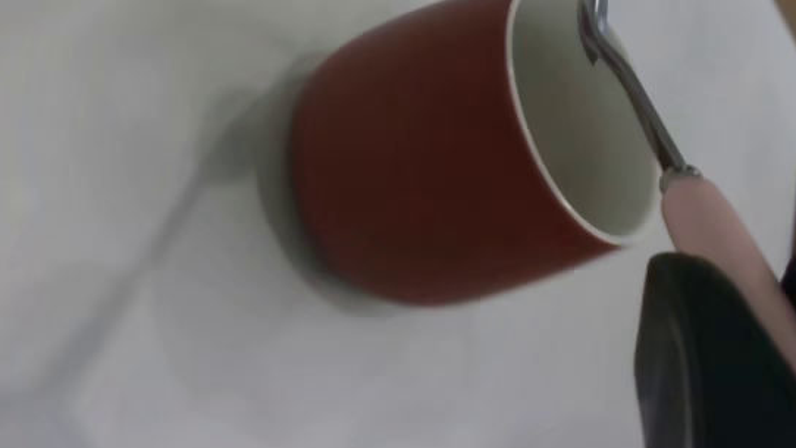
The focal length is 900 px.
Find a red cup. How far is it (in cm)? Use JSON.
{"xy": [469, 160], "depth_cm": 23.3}
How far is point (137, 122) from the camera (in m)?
0.244
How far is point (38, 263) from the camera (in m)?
0.212
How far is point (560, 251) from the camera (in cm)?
24.0
